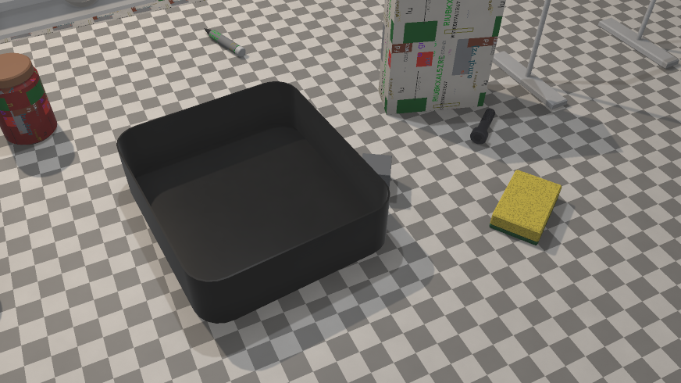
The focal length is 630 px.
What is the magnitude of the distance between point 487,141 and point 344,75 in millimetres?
272

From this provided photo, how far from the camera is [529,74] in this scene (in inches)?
40.90

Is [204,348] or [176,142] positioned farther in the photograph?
[176,142]

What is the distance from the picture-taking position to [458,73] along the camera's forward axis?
3.115ft

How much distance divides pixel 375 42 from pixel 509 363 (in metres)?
0.65

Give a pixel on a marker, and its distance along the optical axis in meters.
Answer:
[226, 42], 1.100 meters

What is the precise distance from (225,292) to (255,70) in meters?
0.50

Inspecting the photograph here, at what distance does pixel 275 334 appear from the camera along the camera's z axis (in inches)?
27.63

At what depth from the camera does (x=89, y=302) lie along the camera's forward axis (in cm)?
72.8

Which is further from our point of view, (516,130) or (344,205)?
(516,130)

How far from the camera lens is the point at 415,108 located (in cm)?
98.4

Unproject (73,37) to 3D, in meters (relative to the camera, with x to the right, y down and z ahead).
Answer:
(-0.483, -0.279, 1.133)

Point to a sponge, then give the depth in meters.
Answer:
(525,207), 0.811 meters

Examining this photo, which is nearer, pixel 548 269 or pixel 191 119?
pixel 548 269

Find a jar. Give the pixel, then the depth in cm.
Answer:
(19, 99), 86.4 cm

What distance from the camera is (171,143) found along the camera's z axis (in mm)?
883

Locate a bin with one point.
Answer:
(252, 198)

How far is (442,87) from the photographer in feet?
3.17

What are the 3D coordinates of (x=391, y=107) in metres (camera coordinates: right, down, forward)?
(0.079, -0.130, 0.976)

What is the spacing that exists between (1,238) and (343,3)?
751 millimetres

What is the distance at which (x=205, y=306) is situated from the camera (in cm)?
69.1
